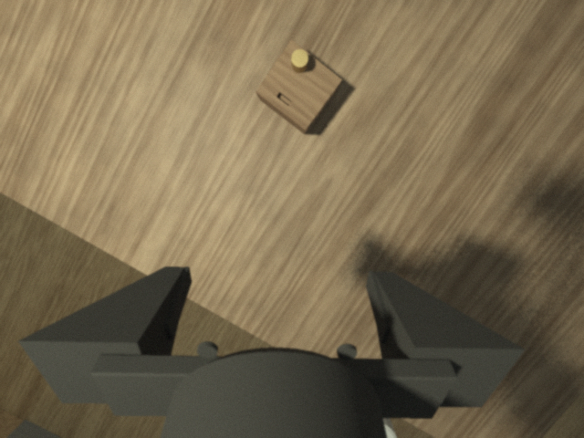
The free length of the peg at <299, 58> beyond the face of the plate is 0.9 inches.
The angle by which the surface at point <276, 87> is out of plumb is 89°.
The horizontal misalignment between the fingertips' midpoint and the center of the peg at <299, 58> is 5.6 inches.
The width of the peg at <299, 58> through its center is 0.6 inches.
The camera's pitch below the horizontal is 80°.
